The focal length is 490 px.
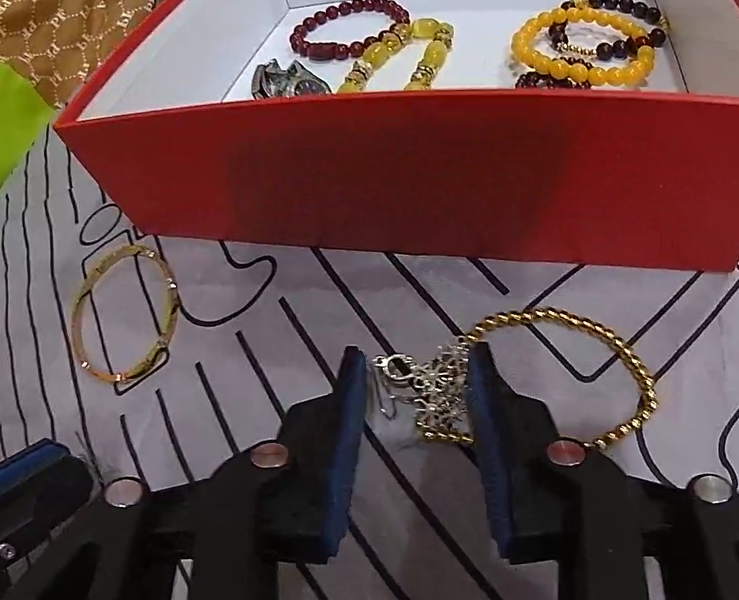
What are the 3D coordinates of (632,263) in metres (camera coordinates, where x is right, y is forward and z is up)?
(0.077, 0.130, 0.009)

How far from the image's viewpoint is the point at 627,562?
0.174 feet

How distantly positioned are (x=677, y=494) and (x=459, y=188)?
8.7 cm

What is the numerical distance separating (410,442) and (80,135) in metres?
0.145

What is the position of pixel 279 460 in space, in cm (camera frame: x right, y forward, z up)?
(-1.6, 8.1, -2.8)

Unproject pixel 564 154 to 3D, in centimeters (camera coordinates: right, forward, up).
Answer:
(4.3, 9.9, 3.2)

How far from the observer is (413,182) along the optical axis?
0.122 m

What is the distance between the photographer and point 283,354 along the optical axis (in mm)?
152

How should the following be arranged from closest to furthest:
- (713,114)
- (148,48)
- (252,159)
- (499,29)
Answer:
1. (713,114)
2. (252,159)
3. (148,48)
4. (499,29)

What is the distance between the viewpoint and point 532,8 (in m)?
0.207

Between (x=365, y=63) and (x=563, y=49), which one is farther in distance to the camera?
(x=365, y=63)

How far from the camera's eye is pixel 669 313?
0.122m

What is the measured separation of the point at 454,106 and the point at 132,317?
147 millimetres

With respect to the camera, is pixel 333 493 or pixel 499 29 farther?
pixel 499 29

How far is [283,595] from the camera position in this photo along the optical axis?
11.7cm

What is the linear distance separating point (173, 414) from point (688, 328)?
162 millimetres

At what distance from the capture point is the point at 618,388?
0.118m

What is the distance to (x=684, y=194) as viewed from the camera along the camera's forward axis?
99 millimetres

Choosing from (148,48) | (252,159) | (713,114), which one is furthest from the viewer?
(148,48)

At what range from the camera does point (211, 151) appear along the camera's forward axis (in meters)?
0.131

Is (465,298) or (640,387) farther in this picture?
(465,298)

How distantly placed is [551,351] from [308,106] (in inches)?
3.56

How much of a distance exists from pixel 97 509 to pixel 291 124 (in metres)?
0.094
